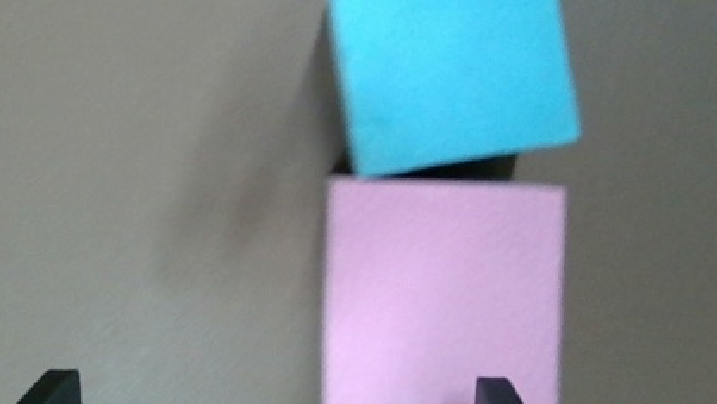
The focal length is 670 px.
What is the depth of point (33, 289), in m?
0.235
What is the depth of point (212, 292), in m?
0.234
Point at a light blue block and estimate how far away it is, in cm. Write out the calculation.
Pixel: (447, 28)
Opposite edges: (337, 63), (562, 27)
Apparent span = sqrt((562 - 337)**2 + (63 - 27)**2) = 228 px
Physical span ~ 6.0 cm
Distance from the camera = focal length * physical span / apparent span = 670 * 6.0 / 228 = 17.6 cm
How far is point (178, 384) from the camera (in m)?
0.234
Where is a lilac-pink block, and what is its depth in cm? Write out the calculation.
Pixel: (443, 275)
Opposite edges: (324, 297), (560, 304)
Apparent span = sqrt((560 - 324)**2 + (304 - 297)**2) = 236 px
Physical span ~ 6.0 cm
Distance from the camera = focal length * physical span / apparent span = 670 * 6.0 / 236 = 17.0 cm
